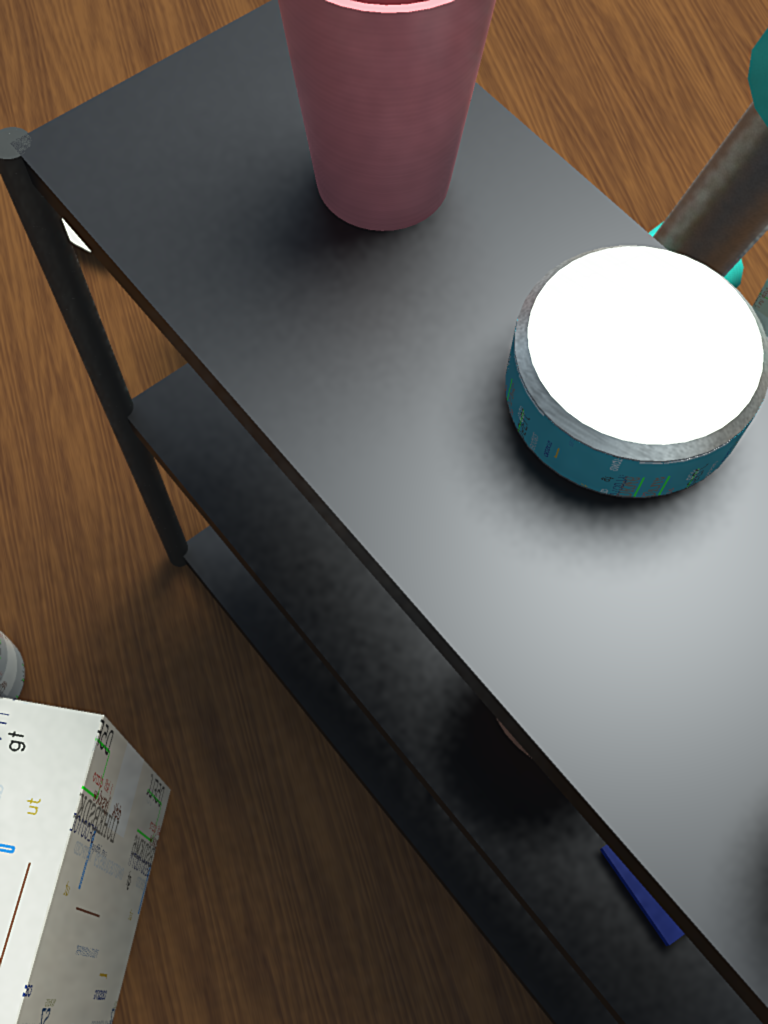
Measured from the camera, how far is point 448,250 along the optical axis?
0.412 metres

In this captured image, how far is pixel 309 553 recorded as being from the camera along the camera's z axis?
1.914ft

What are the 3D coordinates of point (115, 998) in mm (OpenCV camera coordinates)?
(-171, 310, 685)

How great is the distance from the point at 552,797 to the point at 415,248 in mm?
279

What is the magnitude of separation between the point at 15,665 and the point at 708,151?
2.488ft

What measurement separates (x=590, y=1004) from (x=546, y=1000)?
0.092 ft

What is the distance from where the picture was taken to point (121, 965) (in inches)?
27.06

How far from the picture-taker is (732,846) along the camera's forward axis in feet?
1.050

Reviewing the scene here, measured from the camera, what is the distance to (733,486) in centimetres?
37.1

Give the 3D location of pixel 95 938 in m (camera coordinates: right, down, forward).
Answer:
(-0.165, 0.244, 0.614)

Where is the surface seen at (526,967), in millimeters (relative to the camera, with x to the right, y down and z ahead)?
(91, 292, 690)

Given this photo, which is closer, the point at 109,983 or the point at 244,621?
the point at 109,983

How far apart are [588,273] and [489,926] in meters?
0.485

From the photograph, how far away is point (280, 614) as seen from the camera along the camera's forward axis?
2.585 feet

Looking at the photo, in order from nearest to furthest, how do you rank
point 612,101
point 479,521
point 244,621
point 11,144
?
point 479,521 → point 11,144 → point 244,621 → point 612,101

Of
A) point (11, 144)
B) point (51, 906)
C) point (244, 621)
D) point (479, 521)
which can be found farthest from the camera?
point (244, 621)

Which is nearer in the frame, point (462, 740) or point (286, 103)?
point (286, 103)

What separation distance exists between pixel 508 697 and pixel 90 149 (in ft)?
0.895

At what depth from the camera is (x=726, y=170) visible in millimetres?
595

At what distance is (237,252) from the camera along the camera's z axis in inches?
16.13

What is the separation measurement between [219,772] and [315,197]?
462 mm

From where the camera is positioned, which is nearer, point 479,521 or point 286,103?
point 479,521

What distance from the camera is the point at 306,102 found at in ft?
1.208
